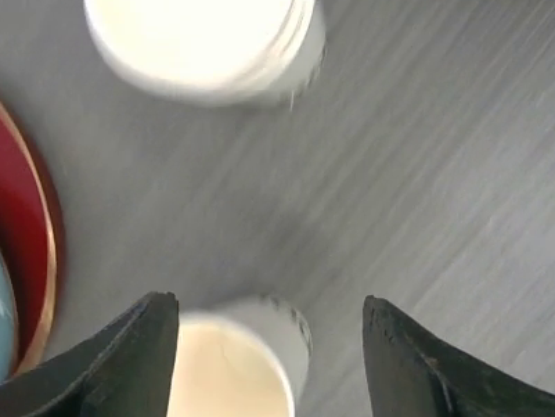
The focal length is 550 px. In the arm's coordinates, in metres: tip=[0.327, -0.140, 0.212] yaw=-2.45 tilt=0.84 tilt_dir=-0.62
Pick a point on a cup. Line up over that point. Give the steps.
Cup: pixel (233, 407)
Going straight down, the gripper lands at: (359, 243)
Error right in the image ≈ -0.072 m
Error up in the image ≈ -0.100 m
Image right, in the arm's axes = (cos(yaw), sin(yaw)) = (cos(-2.45), sin(-2.45)) = (-0.770, -0.638)
Image up, in the arm's axes = (-sin(yaw), cos(yaw)) = (0.638, -0.770)
Move = error right · image right + error up · image up = -0.072 · (-0.770, -0.638) + (-0.100) · (0.638, -0.770) = (-0.008, 0.123) m
Target = tip + move = (0.327, -0.140) + (-0.008, 0.123) = (0.319, -0.017) m
Distance to move = √((-0.008)² + 0.123²) = 0.123 m
Lined up before the move (within 0.02 m)? 0.123 ≥ 0.02, so no
